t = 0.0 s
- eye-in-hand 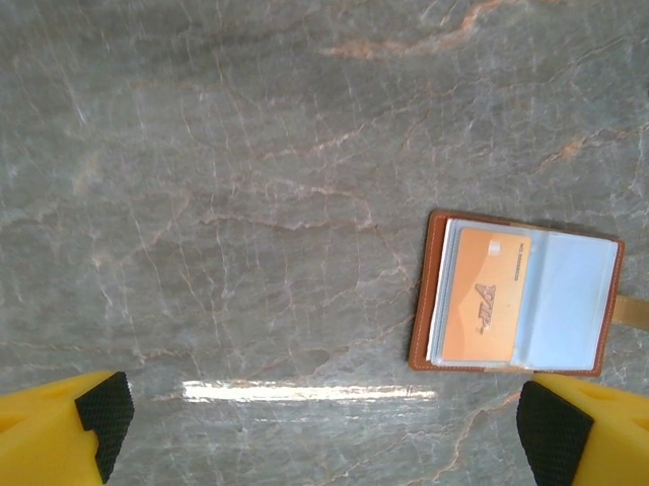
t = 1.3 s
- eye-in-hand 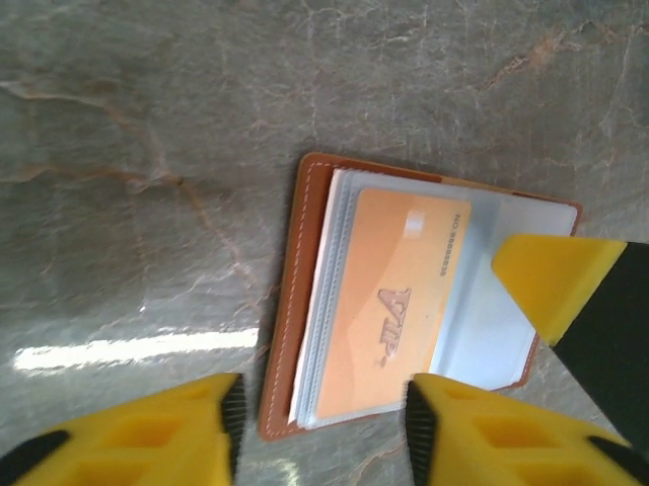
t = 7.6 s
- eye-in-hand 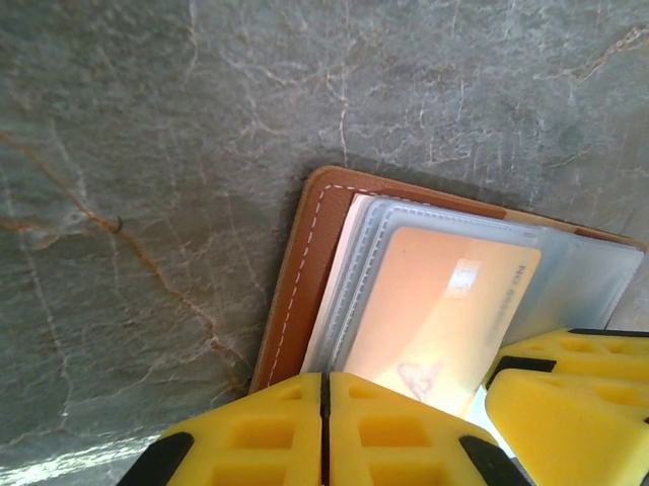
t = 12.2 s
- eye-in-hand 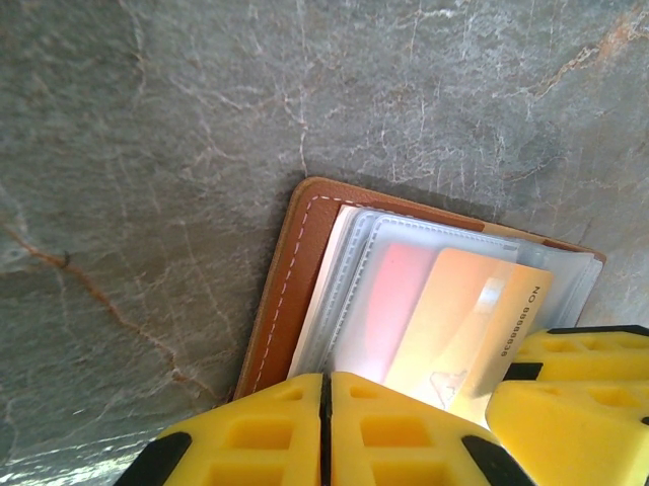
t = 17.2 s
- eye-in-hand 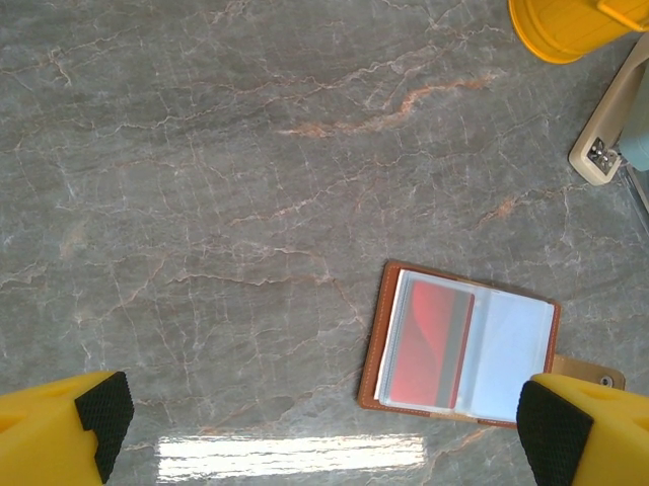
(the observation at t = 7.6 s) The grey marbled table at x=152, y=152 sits 63 millimeters from the camera.
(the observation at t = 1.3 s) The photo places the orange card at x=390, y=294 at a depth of 148 millimeters.
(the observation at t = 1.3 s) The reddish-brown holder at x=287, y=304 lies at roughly 132 millimeters from the camera.
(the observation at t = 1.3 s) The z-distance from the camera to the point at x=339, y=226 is 129 millimeters.
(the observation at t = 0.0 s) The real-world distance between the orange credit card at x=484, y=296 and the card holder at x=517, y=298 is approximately 26 millimeters.
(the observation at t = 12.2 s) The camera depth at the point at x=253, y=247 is 78 millimeters.
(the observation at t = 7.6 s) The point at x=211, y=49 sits 61 millimeters from the camera.
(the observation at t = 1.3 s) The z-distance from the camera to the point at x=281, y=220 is 128 millimeters.
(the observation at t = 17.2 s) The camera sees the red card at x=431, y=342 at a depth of 285 millimeters.
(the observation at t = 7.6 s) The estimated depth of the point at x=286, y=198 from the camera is 78 millimeters.
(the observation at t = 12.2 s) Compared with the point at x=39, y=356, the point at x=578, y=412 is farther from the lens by 33 millimeters.
